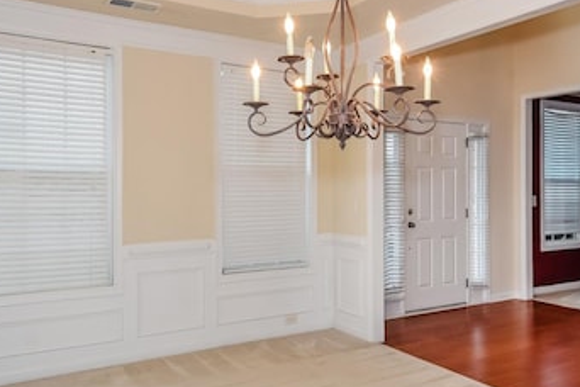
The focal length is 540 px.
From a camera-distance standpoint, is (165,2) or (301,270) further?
(301,270)

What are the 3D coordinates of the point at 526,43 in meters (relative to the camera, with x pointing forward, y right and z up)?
(6.21, 2.79, 1.76)

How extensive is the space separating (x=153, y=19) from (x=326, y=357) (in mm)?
2965

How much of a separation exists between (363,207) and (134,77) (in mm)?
2203

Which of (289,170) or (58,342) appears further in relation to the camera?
(289,170)

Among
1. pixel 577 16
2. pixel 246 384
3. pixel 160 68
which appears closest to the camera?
pixel 246 384

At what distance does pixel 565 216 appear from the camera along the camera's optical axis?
6.71m

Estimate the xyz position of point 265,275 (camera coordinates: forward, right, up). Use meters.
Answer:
(4.81, -0.21, -0.74)

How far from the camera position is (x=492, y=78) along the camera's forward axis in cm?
620

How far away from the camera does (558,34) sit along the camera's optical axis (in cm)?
589

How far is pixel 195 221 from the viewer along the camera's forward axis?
14.8 feet

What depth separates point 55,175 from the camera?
13.2ft

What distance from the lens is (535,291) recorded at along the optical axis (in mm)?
6422

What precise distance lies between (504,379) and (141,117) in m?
3.34

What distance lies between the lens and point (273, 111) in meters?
4.91

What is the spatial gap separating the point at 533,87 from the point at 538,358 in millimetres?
3415

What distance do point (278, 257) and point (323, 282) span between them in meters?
0.52

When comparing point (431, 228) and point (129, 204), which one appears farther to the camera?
point (431, 228)

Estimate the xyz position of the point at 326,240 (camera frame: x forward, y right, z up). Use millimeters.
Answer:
(5124, 357, -450)

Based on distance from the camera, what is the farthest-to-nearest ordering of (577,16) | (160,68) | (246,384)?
(577,16) > (160,68) > (246,384)

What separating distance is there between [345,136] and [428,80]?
1.48 feet

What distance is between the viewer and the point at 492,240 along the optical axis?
20.1 feet

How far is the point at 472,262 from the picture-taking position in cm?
608
